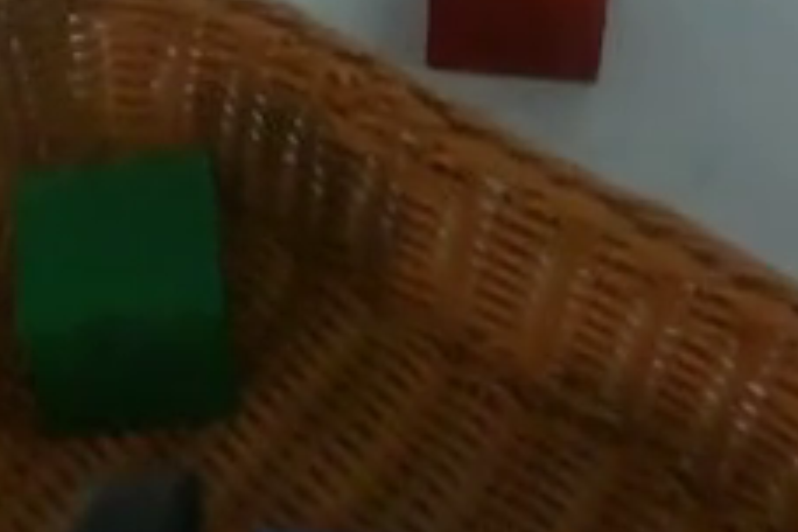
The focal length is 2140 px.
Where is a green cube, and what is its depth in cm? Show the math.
Location: (120, 281)
Edge pixels: (106, 162), (134, 430)
Size in pixels = sqrt((134 - 106)^2 + (430 - 162)^2) = 269 px
Real size ≈ 6.6 cm
Depth = focal length * real size / size in pixels = 2140 * 6.6 / 269 = 52.5 cm
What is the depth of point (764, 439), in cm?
49.9
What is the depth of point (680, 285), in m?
0.497
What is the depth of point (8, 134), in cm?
57.4
